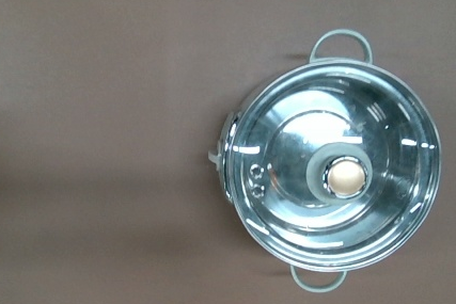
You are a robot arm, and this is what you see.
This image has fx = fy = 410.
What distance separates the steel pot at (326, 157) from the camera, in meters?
0.428 m
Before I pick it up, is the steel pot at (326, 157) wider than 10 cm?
Yes
